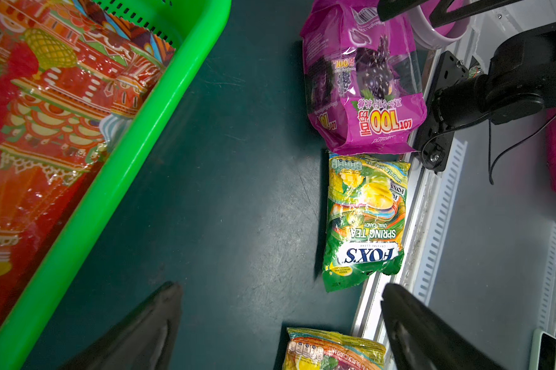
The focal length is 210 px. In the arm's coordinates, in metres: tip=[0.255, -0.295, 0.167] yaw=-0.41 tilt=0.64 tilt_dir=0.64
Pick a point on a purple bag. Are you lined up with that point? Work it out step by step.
Purple bag: pixel (365, 103)
Spot straight below the gripper: (236, 235)
Offset right in the image ≈ 0.127 m
Offset up in the image ≈ 0.136 m
Image right, in the arm's axes = (cos(yaw), sin(yaw)) = (cos(-0.41), sin(-0.41)) = (0.917, -0.399)
Image up, in the arm's axes = (-sin(yaw), cos(yaw)) = (0.399, 0.917)
Move = offset right × image right + offset up × image up = 0.127 × (0.917, -0.399) + 0.136 × (0.399, 0.917) = (0.171, 0.074) m
Goal = tip + move = (0.255, -0.295) + (0.171, 0.074) = (0.426, -0.221) m
Length of the move = √(0.171² + 0.074²) = 0.186 m
Lined up (within 0.02 m)? 0.186 ≥ 0.02, so no
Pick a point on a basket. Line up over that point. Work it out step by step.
Basket: pixel (188, 20)
Spot straight below the gripper: (236, 235)
Offset right in the image ≈ -0.053 m
Offset up in the image ≈ 0.199 m
Image right, in the arm's axes = (cos(yaw), sin(yaw)) = (cos(-0.41), sin(-0.41)) = (0.917, -0.399)
Image up, in the arm's axes = (-sin(yaw), cos(yaw)) = (0.399, 0.917)
Move = offset right × image right + offset up × image up = -0.053 × (0.917, -0.399) + 0.199 × (0.399, 0.917) = (0.031, 0.204) m
Goal = tip + move = (0.255, -0.295) + (0.031, 0.204) = (0.286, -0.091) m
Length of the move = √(0.031² + 0.204²) = 0.206 m
Already lined up (within 0.02 m)? 0.206 ≥ 0.02, so no
